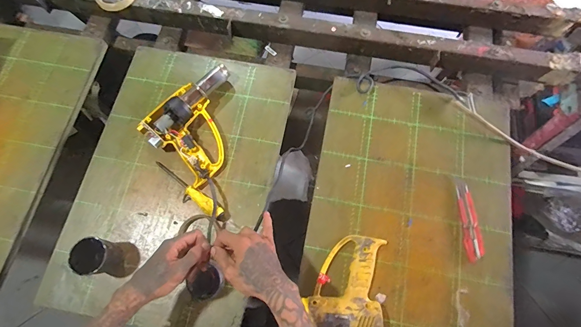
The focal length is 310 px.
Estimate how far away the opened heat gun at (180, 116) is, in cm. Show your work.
Edge pixels: (149, 144), (226, 67)
Physical size across the view ≈ 23.6 cm
Apparent size = √((226 − 149)² + (144 − 67)²) = 109 px
Distance = focal length × physical size ÷ apparent size = 310 × 23.6 ÷ 109 = 67.1 cm
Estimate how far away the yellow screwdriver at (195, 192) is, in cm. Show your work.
Edge pixels: (156, 163), (230, 215)
Physical size across the view ≈ 18.5 cm
Apparent size = √((230 − 156)² + (215 − 163)²) = 90 px
Distance = focal length × physical size ÷ apparent size = 310 × 18.5 ÷ 90 = 63.7 cm
